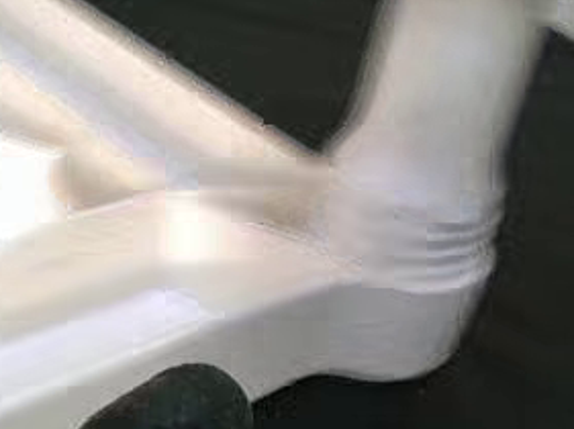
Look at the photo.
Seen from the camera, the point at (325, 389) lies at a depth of 271 mm.
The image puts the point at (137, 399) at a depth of 87 mm.
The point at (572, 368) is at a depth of 309 mm.
